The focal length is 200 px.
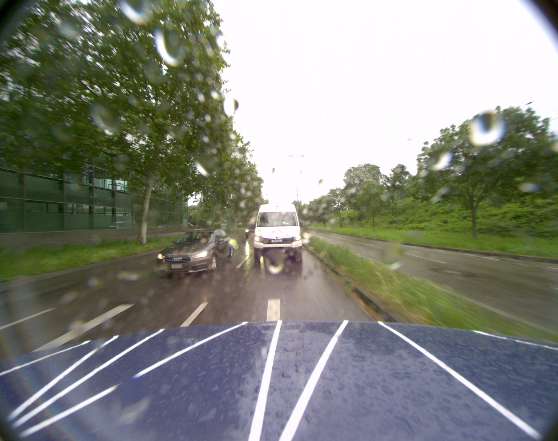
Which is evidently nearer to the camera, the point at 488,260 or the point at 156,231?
the point at 488,260

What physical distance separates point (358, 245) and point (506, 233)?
35.6 ft

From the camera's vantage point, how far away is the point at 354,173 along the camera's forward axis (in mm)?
45114

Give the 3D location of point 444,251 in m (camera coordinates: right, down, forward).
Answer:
(10.01, 1.76, 11.89)

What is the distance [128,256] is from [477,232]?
80.6ft

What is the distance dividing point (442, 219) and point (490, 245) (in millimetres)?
12542

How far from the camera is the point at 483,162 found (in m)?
12.5

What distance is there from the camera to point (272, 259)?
7310mm

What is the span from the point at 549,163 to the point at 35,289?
22.7 metres

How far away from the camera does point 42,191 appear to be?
23.0m

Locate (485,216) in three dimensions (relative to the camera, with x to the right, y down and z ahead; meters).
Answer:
(19.28, -0.60, 18.36)

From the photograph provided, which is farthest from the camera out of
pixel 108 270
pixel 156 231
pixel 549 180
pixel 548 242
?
pixel 156 231

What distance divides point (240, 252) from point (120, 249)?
22.1ft

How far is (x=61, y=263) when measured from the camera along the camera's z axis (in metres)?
7.88

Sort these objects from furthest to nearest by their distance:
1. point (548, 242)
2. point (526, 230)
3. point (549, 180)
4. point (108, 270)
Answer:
1. point (526, 230)
2. point (548, 242)
3. point (549, 180)
4. point (108, 270)

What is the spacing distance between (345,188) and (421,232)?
1114 inches

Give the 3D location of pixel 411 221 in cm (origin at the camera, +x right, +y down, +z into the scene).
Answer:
(1814, -11, 2707)

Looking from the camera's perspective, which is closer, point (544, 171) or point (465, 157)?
point (544, 171)

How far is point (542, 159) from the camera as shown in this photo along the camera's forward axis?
33.7ft

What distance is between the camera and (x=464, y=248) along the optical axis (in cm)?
1151

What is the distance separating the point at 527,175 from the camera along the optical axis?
1224cm

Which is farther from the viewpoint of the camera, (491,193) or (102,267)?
(491,193)

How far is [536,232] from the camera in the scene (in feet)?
42.5
